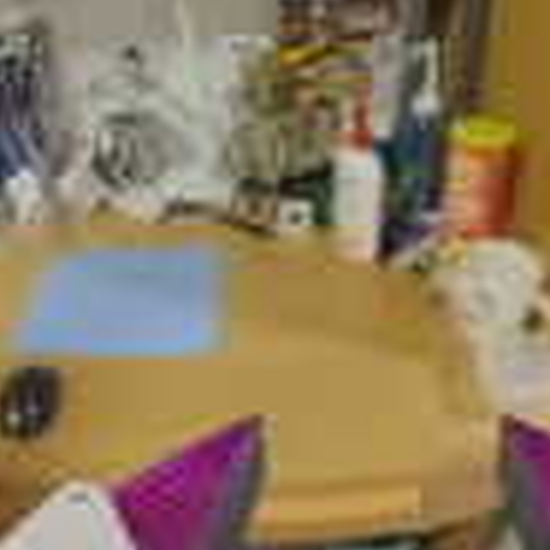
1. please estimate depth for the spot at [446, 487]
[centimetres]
About 45.2 cm
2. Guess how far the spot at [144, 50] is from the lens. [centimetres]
About 80.7 cm
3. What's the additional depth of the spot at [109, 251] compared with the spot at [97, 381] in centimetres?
About 19.8 cm
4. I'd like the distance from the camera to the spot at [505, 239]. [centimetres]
About 59.0 cm
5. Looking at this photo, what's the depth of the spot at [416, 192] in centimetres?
About 75.5 cm
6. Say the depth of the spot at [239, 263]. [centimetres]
About 69.7 cm
